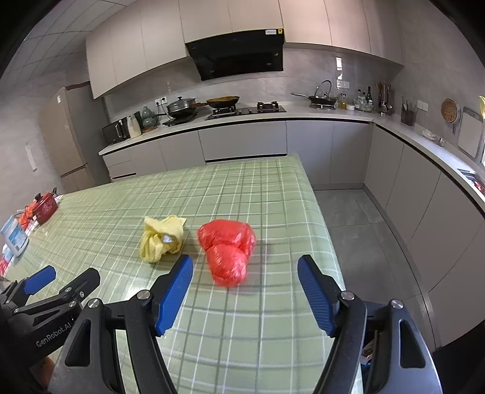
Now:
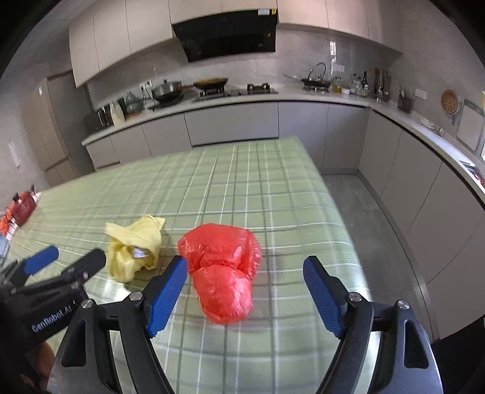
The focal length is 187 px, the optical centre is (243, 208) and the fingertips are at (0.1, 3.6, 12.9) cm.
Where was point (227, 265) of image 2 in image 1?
[231, 245]
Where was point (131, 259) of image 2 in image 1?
[160, 243]
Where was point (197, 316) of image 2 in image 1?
[207, 284]
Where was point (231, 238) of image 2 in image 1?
[235, 227]
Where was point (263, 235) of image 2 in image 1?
[259, 231]
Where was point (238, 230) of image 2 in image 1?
[240, 224]
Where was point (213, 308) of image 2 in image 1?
[219, 272]
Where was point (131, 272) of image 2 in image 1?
[159, 254]
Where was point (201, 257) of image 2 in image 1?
[213, 239]
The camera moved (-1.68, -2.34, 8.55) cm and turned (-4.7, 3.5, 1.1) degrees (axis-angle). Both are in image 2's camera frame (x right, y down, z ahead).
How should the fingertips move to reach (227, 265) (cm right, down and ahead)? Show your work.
Same point in image 1: (231, 245)
Lens distortion: small
Without the rotation = (231, 245) rotated by (4.7, -3.5, -1.1) degrees = (220, 230)
Disparity in y = 230 − 265 = -35 px
Pixels from centre = 230 − 208 = 22 px
Depth = (focal length × move down − pixels from centre × move ahead) / disparity = (187 × (-2.34) − 22 × 8.55) / (-35) = (-437.58 − 188.1) / (-35) = -625.68 / (-35) = 17.9 cm
Right of the camera ≈ -1.6 cm
Down from the camera ≈ 5.7 cm
From the fingertips = (right, down, depth) − fingertips = (-1.6, 5.7, 17.9) − (0.1, 3.6, 12.9) = (-1.7, 2.1, 5.0) cm
Would closing now pinch that exact spot? no
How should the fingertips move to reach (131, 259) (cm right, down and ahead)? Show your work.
Same point in image 1: (160, 243)
Lens distortion: too large to triangulate
Depth by eye ≈ 17.9 cm
Right of the camera ≈ -12.9 cm
Down from the camera ≈ 5.8 cm
From the fingertips = (right, down, depth) − fingertips = (-12.9, 5.8, 17.9) − (0.1, 3.6, 12.9) = (-13.0, 2.2, 5.0) cm
Would closing now pinch that exact spot? no
